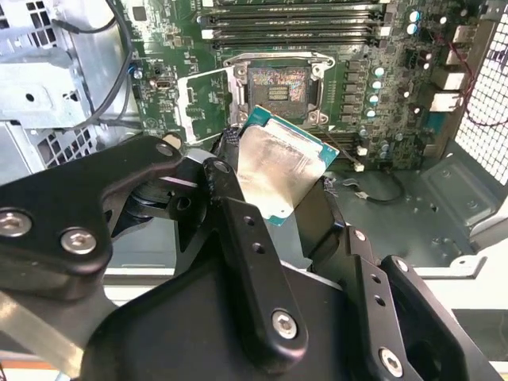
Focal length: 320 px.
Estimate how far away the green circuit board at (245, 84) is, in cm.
30.4
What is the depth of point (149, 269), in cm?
23.9
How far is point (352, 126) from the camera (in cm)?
32.6
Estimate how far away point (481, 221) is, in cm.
22.7
